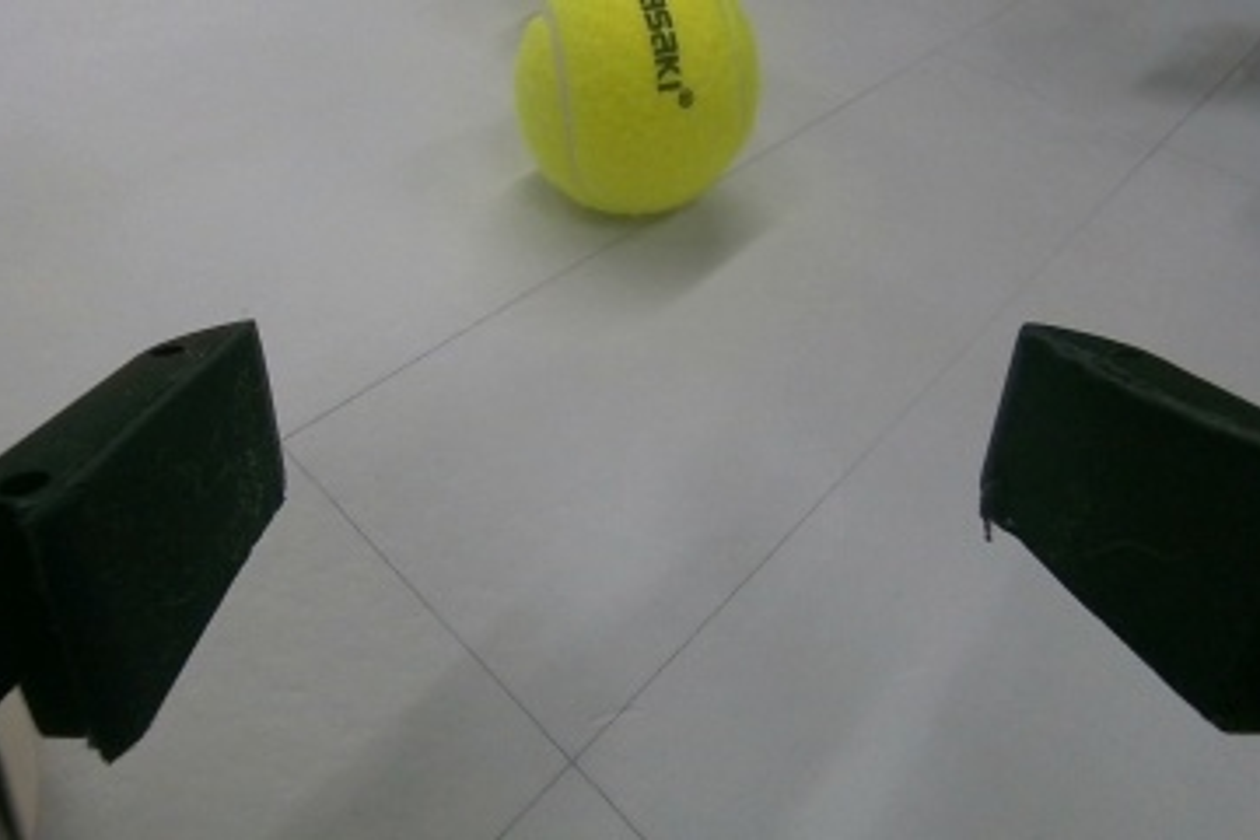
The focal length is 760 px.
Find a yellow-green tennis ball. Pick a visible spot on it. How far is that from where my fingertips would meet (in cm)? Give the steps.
Where the fingertips would meet: at (617, 387), depth ≈ 10.8 cm
Yellow-green tennis ball: at (638, 68), depth ≈ 18.0 cm
Ahead = object depth − fingertip depth = 18.0 − 10.8 = 7.2 cm
Right of the fingertips ≈ 0.8 cm
Down from the fingertips ≈ -7.9 cm
Total distance = √(ahead² + right² + down²) = √(7.2² + 0.8² + (-7.9)²) = 10.7 cm
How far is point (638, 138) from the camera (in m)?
0.187
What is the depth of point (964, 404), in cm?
18.7
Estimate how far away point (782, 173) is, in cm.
24.8
